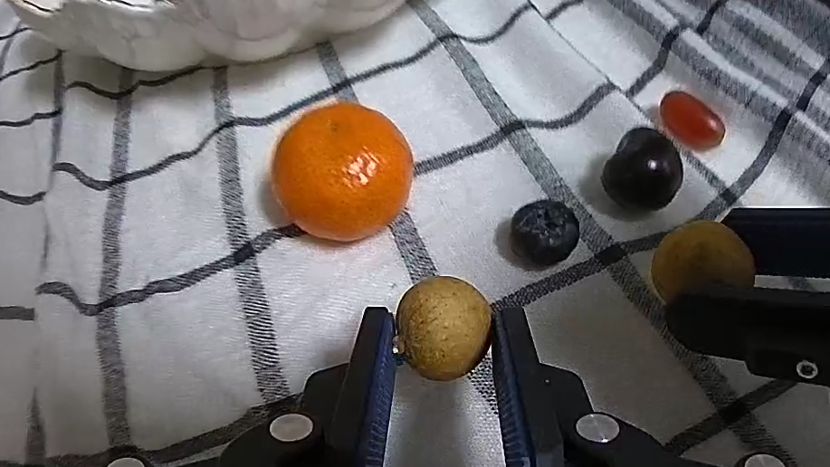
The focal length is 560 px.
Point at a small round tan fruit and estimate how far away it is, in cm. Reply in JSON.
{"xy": [445, 329], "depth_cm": 11.2}
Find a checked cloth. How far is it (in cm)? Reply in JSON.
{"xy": [133, 201], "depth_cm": 19.1}
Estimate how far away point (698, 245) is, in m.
0.12
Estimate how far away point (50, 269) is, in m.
0.16
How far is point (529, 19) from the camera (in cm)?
24.7
